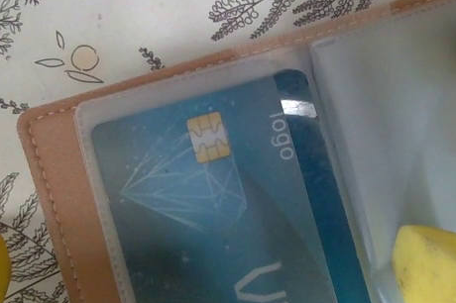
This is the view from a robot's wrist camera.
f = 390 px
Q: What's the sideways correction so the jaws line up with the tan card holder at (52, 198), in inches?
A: left by 1.5
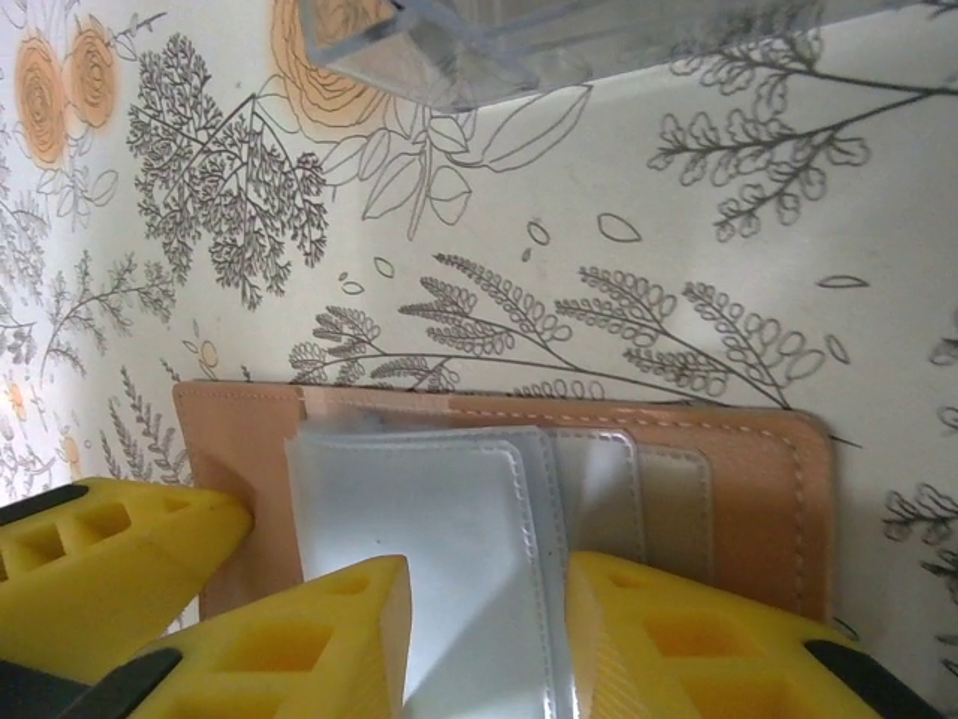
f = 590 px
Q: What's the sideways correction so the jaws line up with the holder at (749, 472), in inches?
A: right by 1.4
